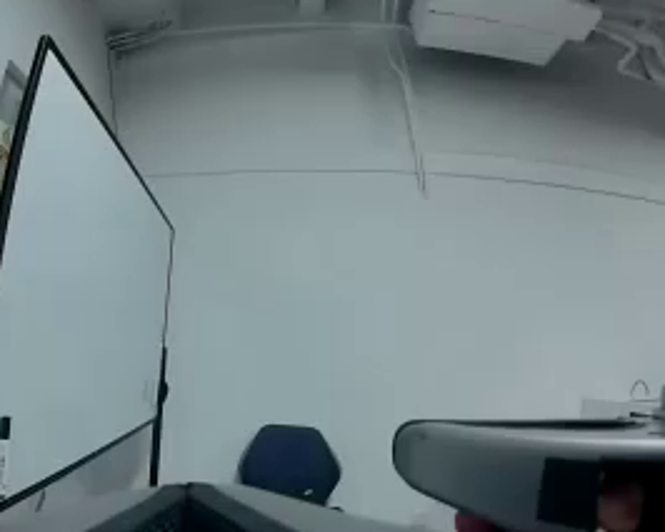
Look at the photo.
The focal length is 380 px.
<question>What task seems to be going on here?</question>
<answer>Unclear, perhaps someone holding or adjusting a grey device.</answer>
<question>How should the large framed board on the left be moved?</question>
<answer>Hold it by the frame and keep it steady.</answer>
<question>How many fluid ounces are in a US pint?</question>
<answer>There are 16 US fluid ounces in a US pint.</answer>
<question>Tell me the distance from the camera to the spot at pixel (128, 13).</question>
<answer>The spot at pixel (128, 13) lies at roughly 1.83m from the camera.</answer>
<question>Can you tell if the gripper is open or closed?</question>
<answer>No, the view doesn't show the gripper clearly enough to tell whether it is open or closed.</answer>
